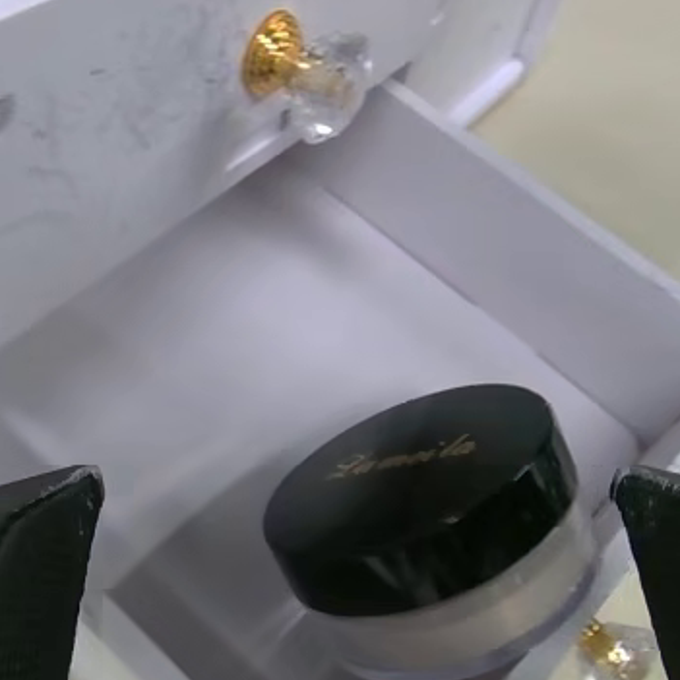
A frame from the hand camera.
If a tool must reach the drawer knob from the side facing the compact, is that left or right, from the camera's view? -> right
Counting objects from the left edge of the photo, would the compact be counted before the drawer knob? -> no
If y coordinates were measured upward from the bottom edge of the photo, which of the drawer knob or the compact would have the larger y? -> the drawer knob
